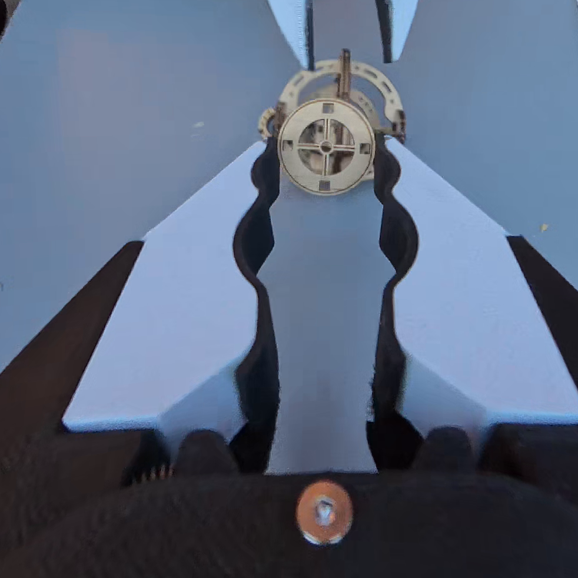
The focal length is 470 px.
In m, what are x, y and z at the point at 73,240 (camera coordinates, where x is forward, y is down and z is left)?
(0.235, -0.027, 0.101)

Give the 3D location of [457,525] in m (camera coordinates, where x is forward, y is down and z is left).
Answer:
(0.054, 0.023, -0.018)

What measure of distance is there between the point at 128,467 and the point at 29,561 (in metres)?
0.012

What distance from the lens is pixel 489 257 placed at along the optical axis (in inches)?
3.42

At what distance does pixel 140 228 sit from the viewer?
0.230 metres

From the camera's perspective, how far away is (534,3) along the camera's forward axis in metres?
0.222

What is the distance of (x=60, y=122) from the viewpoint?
261 mm

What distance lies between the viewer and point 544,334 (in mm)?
74

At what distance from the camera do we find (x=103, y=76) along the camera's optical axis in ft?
0.873

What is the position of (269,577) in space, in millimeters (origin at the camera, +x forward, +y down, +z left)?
(54, 26, 1)

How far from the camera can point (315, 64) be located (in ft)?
0.531

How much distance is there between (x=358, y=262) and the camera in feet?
0.666

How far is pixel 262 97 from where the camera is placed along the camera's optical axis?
239mm
